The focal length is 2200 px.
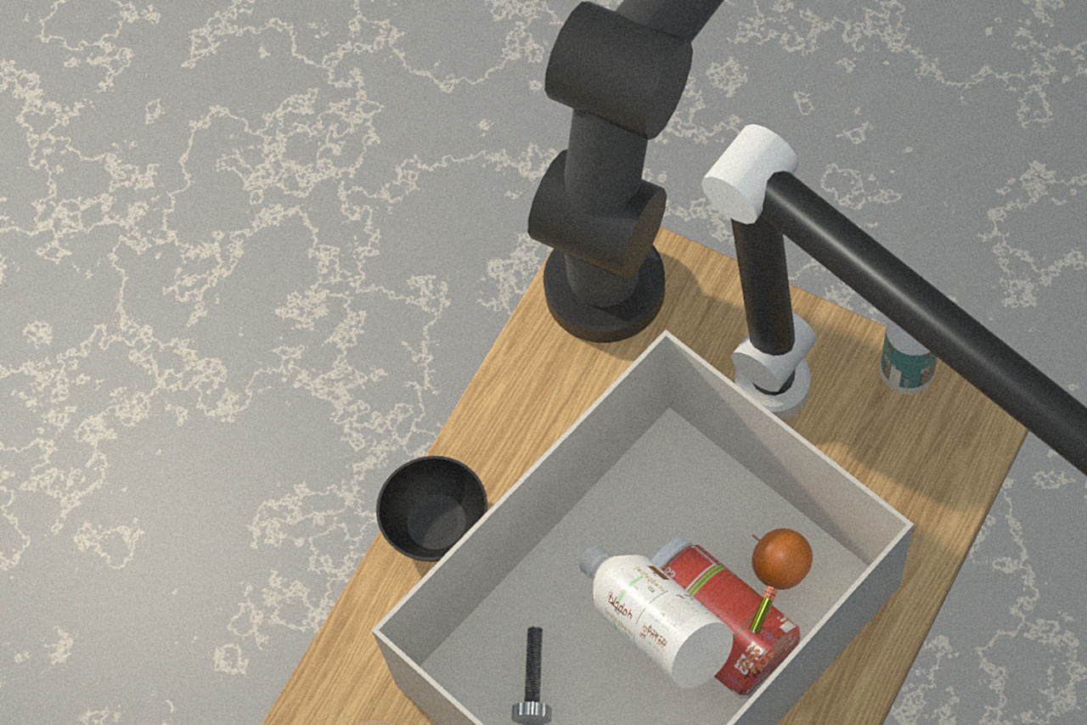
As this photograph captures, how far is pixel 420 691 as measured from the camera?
80.41 inches

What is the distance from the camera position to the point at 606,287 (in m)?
2.220

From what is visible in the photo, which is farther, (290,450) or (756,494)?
(290,450)

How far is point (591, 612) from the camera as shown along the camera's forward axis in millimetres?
2152

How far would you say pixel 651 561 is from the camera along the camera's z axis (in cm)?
208.2

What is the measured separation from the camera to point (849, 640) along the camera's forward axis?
2113 millimetres

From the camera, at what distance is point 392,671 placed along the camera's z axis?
2.084 metres

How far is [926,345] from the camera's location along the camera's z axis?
184.4 centimetres

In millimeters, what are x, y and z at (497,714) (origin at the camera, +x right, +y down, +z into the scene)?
(-45, 339, 2115)

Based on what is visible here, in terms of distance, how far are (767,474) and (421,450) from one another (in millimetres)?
934

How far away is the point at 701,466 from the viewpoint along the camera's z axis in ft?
7.249

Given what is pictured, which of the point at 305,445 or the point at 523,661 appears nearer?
the point at 523,661

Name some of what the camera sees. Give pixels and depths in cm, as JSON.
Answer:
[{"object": "bolt", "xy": [532, 683], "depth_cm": 210.0}, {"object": "battery", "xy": [763, 609], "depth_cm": 203.4}]

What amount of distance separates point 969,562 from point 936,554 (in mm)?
765

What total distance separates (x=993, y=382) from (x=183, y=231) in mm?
1655

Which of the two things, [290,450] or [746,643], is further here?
[290,450]

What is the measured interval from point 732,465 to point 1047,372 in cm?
94.4

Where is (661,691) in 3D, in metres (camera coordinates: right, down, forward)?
(0.114, 0.316, 2.113)
